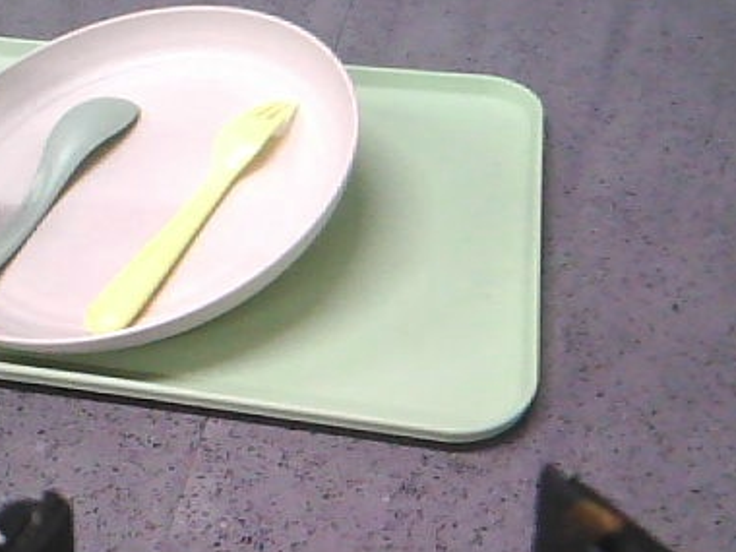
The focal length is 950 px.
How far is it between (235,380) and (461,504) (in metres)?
0.105

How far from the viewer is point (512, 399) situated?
1.263 feet

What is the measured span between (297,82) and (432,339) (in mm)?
177

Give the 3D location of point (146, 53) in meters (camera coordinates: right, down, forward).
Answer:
(-0.124, -0.125, 0.530)

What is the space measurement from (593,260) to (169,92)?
0.246 metres

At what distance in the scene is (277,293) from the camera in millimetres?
431

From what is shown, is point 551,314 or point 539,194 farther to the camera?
point 539,194

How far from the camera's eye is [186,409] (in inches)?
15.09

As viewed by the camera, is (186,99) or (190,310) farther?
(186,99)

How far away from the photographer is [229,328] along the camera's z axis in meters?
0.414

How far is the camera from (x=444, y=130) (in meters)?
0.532

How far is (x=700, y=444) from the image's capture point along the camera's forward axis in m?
0.380

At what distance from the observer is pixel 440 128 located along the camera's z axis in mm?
534

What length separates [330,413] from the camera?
14.51 inches

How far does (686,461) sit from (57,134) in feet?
1.132

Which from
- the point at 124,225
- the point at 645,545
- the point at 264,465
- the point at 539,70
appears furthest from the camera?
the point at 539,70

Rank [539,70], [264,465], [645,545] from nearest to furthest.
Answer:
[645,545] → [264,465] → [539,70]

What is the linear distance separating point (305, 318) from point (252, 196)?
8.7cm

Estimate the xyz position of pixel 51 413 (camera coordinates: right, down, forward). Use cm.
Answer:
(-12.9, 5.6, 38.0)

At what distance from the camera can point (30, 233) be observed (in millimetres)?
448

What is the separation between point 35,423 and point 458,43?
1.220ft

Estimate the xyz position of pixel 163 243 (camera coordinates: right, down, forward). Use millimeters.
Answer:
(-97, -16, 449)

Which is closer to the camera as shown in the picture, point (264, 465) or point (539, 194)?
point (264, 465)
